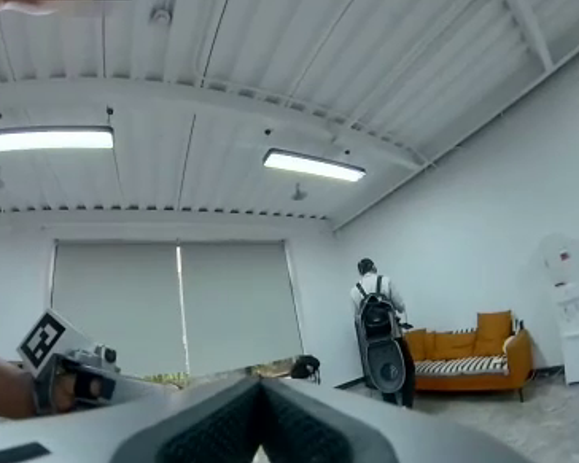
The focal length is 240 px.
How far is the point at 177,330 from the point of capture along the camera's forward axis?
280.2 cm

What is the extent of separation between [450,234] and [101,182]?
13.868ft

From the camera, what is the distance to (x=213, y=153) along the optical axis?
2.424 meters

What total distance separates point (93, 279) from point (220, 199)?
80.66 inches

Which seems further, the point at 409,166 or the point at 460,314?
the point at 409,166

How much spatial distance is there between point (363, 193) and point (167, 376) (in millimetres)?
3916

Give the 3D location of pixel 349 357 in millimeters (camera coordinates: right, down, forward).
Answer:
(1023, 2059, 3618)

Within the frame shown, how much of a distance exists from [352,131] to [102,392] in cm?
274.2

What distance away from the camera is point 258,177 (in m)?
2.993

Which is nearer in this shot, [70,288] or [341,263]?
[70,288]

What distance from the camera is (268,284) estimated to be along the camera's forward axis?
3.704 meters

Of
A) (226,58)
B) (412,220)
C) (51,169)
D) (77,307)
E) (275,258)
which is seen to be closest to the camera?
(226,58)

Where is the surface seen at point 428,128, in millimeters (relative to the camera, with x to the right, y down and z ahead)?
(1658, -1257, 2629)

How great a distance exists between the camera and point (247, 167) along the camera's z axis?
2782 mm

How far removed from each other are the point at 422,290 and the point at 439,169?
5.350ft

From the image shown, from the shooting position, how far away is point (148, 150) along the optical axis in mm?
2120

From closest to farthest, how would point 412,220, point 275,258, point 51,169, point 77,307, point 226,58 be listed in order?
1. point 226,58
2. point 51,169
3. point 77,307
4. point 412,220
5. point 275,258

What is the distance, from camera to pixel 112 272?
8.841ft

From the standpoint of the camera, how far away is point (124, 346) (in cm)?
240.1

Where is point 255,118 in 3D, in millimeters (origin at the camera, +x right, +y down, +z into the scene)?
(-277, -966, 1969)

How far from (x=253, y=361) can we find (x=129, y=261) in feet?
7.410

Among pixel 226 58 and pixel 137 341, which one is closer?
pixel 226 58

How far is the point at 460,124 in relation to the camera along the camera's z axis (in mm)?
2500
